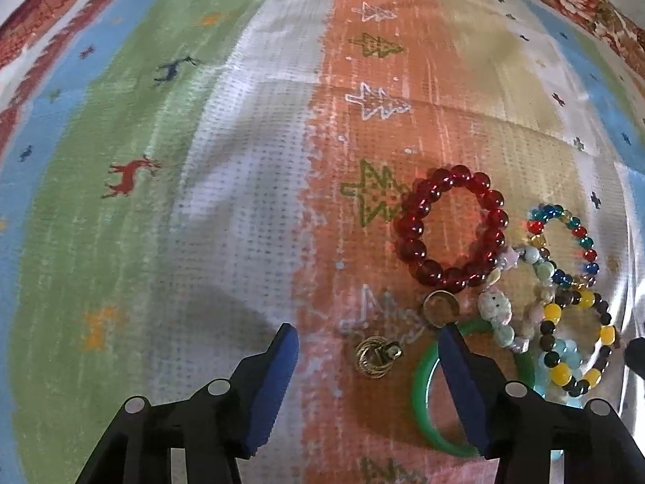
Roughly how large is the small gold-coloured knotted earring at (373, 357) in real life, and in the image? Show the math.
Physical span ≈ 2.0 cm
Opposite edges: (360, 373), (388, 340)
Apparent span = sqrt((388 - 360)^2 + (373 - 340)^2) = 43 px
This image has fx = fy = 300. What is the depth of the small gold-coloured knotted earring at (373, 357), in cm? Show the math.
Distance from the camera = focal length * physical span / apparent span = 300 * 2.0 / 43 = 14.0 cm
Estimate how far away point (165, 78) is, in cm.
14.5
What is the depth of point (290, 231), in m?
0.139
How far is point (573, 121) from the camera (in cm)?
23.3
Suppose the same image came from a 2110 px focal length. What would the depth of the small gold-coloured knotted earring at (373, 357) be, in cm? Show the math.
Distance from the camera = focal length * physical span / apparent span = 2110 * 2.0 / 43 = 98.1 cm
